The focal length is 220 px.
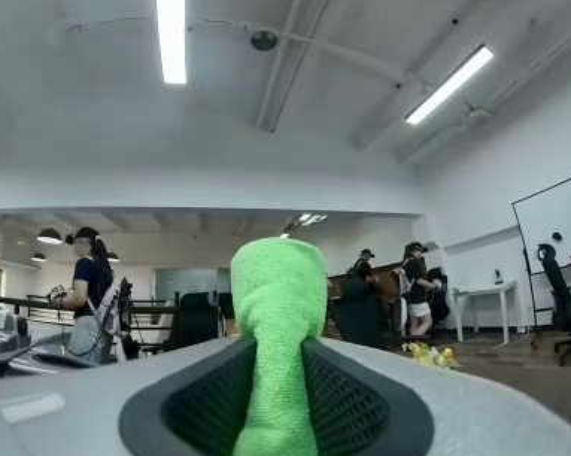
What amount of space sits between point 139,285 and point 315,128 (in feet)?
20.128

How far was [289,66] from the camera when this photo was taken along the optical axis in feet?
7.025

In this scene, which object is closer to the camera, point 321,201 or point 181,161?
point 181,161

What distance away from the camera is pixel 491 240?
8.479 ft

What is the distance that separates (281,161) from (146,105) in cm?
197.1

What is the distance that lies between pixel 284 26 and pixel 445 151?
307.6cm

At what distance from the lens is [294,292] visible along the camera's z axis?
10.7cm

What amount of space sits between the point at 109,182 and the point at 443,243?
4.878 metres

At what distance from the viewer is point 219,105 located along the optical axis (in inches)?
105.13

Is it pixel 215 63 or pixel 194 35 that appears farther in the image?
pixel 215 63

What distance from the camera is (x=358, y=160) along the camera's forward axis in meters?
3.414

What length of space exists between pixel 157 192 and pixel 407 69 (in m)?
3.311

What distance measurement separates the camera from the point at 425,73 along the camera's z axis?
7.199 feet

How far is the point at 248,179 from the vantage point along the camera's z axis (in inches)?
108.34

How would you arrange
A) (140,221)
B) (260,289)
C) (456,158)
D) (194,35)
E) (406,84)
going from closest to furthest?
(260,289) → (194,35) → (406,84) → (456,158) → (140,221)

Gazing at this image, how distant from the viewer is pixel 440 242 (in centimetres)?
334.9

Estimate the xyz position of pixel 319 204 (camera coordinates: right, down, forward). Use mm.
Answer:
(456, -308, 2962)

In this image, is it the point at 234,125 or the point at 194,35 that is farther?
the point at 234,125

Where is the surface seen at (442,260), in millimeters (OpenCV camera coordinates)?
(2587, 533, 3286)

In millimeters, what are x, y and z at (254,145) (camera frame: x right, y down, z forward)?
(-419, -1115, 2908)

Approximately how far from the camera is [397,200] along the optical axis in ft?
11.214

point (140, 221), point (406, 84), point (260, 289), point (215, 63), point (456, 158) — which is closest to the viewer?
point (260, 289)

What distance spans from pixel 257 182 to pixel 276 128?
3.134 ft
